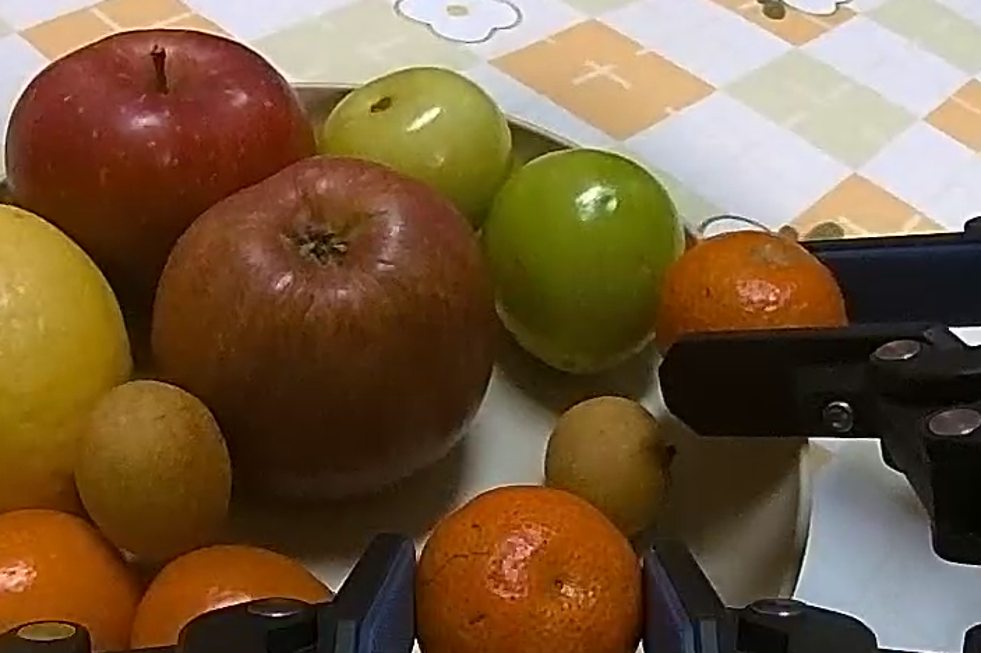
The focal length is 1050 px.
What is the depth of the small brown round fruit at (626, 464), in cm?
19.2
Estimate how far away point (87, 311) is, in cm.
17.5
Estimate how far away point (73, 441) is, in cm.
16.8
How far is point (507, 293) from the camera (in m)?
0.222
